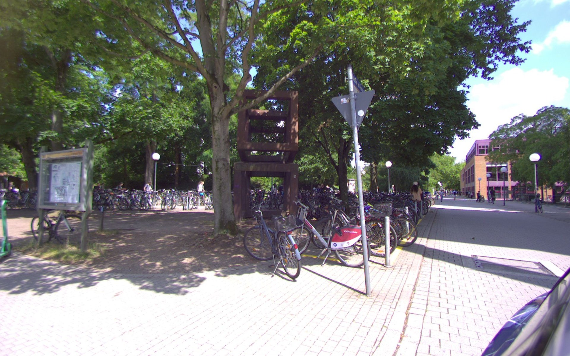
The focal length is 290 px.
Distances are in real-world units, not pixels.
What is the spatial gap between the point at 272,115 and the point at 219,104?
20.6 ft

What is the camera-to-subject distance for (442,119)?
11.6 m

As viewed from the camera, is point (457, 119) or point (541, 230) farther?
point (457, 119)

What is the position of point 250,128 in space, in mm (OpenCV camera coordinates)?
(-1521, -2221, 14688)

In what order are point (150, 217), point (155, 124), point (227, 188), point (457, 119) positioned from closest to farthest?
point (227, 188) → point (457, 119) → point (155, 124) → point (150, 217)

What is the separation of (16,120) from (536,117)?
2326 inches

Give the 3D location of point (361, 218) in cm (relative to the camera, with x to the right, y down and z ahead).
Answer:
(178, 93, 649)

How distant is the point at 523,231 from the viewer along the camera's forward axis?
30.7 ft

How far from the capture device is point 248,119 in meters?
13.2

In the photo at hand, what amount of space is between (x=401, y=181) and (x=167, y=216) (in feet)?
134

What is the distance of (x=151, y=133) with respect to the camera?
13791 mm

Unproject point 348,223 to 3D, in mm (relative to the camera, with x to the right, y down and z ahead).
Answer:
(1867, 1307, 8202)

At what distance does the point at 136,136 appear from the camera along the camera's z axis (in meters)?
13.4

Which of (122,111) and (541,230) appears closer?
(541,230)

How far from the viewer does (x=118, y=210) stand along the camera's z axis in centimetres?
1709

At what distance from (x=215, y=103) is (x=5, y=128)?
10.1 meters

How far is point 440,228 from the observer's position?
944cm

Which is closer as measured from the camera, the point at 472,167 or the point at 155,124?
the point at 155,124

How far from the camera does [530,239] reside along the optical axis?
7795mm

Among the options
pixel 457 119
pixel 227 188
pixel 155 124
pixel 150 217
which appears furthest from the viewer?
pixel 150 217

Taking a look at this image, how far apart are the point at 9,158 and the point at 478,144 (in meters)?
78.5

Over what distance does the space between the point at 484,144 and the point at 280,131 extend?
64938 millimetres

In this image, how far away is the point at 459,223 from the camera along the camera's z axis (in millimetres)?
11242
